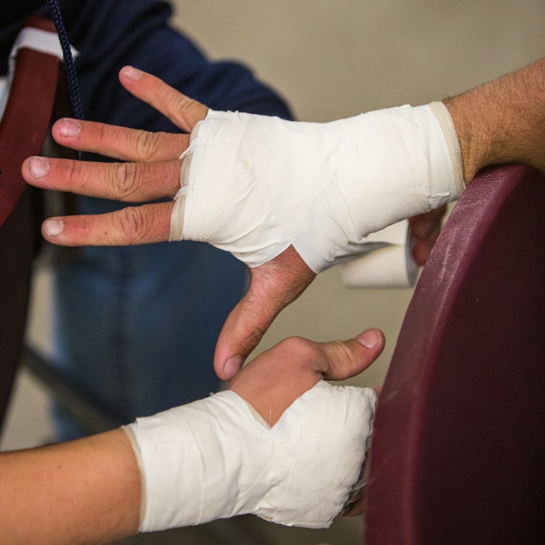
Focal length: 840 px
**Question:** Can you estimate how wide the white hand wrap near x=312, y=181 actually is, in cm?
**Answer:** ~7.8 cm

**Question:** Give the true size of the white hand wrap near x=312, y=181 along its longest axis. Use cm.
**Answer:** ~15.5 cm

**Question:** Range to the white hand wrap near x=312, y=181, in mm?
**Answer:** ~445 mm

